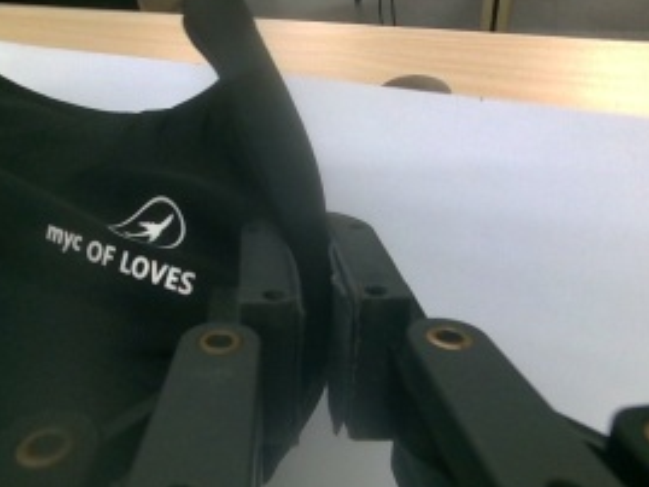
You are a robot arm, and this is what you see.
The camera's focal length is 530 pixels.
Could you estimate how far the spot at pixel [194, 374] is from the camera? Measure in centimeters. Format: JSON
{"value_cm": 6.3}
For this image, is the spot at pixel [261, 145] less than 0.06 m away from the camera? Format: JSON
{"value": false}
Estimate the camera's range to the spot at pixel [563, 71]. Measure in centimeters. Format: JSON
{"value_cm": 34.6}
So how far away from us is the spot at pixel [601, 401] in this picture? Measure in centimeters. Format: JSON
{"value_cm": 19.6}
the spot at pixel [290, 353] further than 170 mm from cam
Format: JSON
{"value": false}
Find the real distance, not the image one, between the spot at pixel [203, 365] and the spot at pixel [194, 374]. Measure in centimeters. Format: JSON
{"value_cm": 0.2}
